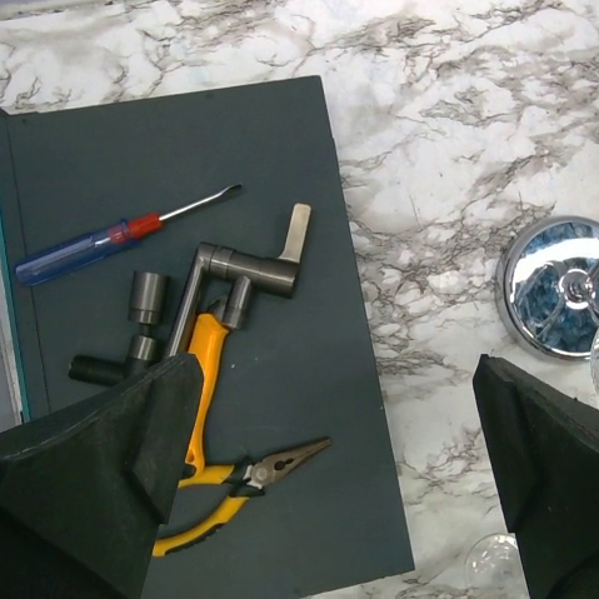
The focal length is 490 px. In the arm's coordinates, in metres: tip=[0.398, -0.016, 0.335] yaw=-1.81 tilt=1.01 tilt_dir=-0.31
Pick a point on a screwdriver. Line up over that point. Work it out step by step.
Screwdriver: pixel (70, 255)
Going straight down, the gripper lands at: (316, 368)
Error right in the image: about -0.199 m
Error up in the image: about 0.089 m
Image right, in the arm's axes = (cos(yaw), sin(yaw)) = (cos(-1.81), sin(-1.81)) = (-0.237, -0.972)
Image up, in the arm's axes = (-sin(yaw), cos(yaw)) = (0.972, -0.237)
Move = error right * image right + error up * image up = -0.199 * (-0.237, -0.972) + 0.089 * (0.972, -0.237) = (0.134, 0.172) m
New position = tip + move = (0.398, -0.016) + (0.134, 0.172) = (0.532, 0.156) m
Distance to move = sqrt(0.134^2 + 0.172^2) = 0.218 m
Already lined up (within 0.02 m)? 0.218 >= 0.02, so no
